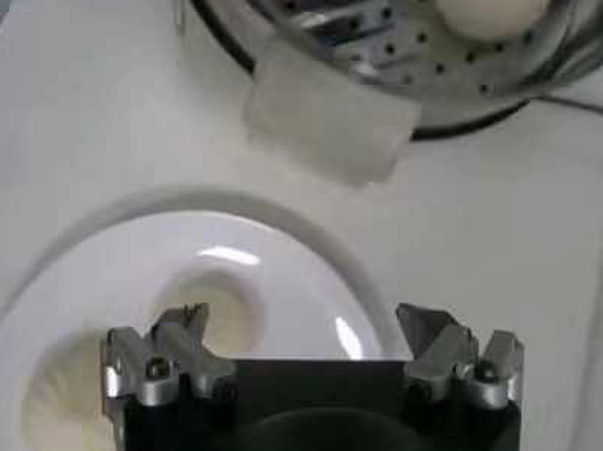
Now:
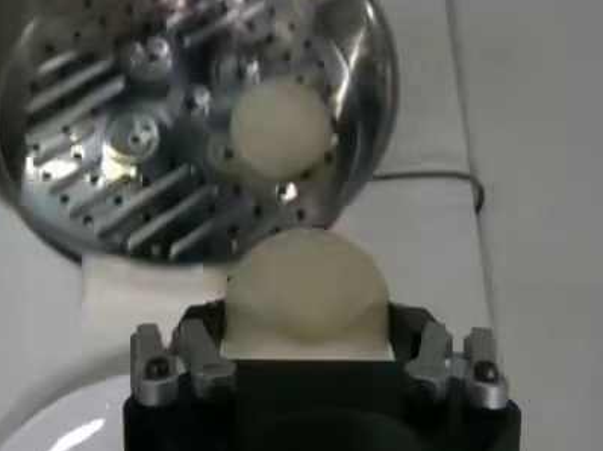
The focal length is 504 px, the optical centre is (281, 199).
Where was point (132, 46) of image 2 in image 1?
out of view
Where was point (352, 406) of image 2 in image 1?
on the gripper
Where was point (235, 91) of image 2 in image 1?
out of view
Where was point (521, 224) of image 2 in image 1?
out of view
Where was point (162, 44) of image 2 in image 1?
out of view
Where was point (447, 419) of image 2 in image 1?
on the gripper
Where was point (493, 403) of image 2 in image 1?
on the gripper
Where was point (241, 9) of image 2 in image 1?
out of view
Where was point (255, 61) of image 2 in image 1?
out of view
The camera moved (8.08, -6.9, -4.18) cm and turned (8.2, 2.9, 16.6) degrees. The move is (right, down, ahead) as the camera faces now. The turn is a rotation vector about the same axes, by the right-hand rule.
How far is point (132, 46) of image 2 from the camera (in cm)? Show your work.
Match in image 1: out of view, so can't triangulate
Depth ≈ 40.7 cm
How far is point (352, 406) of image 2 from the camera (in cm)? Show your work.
Match in image 1: it moves with the camera, so can't triangulate
Depth ≈ 14.6 cm
